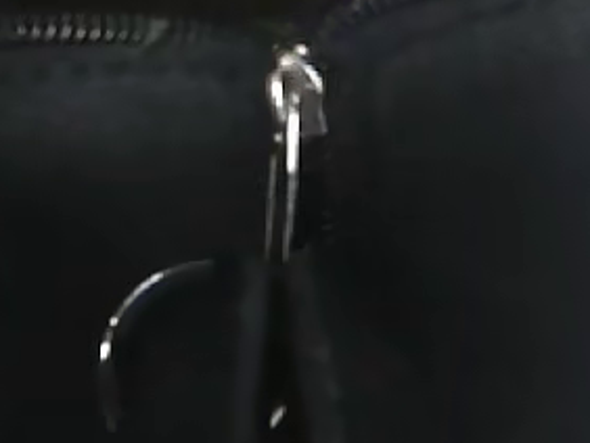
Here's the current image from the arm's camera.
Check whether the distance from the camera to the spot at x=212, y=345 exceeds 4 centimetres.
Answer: Yes
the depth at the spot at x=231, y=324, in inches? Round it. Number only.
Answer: 4
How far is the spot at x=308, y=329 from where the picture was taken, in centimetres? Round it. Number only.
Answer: 10
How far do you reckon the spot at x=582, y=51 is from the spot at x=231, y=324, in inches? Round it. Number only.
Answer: 2
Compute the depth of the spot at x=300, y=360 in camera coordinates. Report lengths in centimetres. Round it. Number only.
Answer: 10
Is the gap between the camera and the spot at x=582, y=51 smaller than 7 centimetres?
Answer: No
